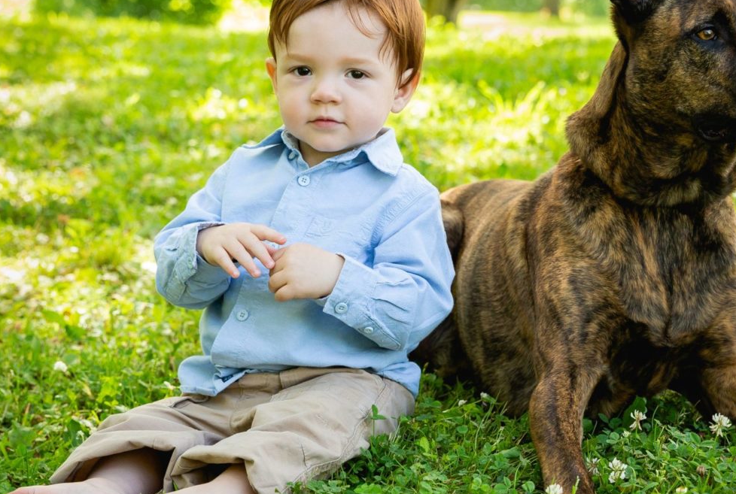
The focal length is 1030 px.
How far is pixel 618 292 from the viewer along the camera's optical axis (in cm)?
337

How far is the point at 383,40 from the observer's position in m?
3.40

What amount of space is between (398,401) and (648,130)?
1281 millimetres

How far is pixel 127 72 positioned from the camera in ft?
33.8

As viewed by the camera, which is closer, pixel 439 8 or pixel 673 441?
pixel 673 441

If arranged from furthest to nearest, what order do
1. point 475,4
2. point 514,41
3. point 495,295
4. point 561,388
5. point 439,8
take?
point 475,4 > point 439,8 > point 514,41 > point 495,295 > point 561,388

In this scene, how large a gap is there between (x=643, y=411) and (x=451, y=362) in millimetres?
939

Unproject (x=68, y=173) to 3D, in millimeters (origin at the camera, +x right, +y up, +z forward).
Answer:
(-2013, 507, 7235)

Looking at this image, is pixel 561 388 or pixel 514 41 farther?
pixel 514 41

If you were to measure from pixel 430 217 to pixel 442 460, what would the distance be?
0.86 m

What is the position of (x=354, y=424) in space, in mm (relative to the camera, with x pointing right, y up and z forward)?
(-38, -576, 3426)

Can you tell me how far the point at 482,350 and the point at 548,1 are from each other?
37.0 meters

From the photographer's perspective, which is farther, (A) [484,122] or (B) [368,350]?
(A) [484,122]

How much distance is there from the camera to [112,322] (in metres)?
5.01

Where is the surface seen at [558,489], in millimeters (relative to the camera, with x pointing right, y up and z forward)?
(551, -700, 2988)

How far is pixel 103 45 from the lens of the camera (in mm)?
11910

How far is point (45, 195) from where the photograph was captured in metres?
6.75

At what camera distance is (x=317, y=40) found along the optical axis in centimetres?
336

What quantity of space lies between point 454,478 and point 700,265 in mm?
1086

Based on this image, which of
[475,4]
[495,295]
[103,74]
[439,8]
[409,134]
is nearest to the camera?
[495,295]

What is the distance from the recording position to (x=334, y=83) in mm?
3420

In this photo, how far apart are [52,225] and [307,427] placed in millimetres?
3570

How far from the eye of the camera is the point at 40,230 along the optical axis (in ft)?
20.6
